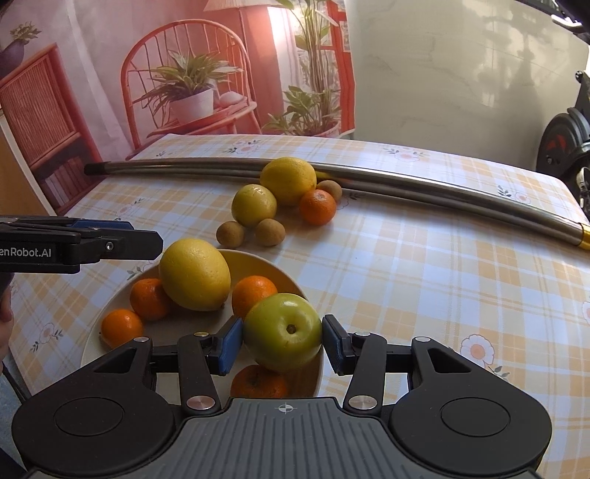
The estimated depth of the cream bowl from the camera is 0.21 meters.
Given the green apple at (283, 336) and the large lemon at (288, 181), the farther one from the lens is the large lemon.
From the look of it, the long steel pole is 0.27 meters from the camera.
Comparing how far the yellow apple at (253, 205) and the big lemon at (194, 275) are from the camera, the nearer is the big lemon.
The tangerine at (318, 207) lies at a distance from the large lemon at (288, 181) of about 0.04 meters.
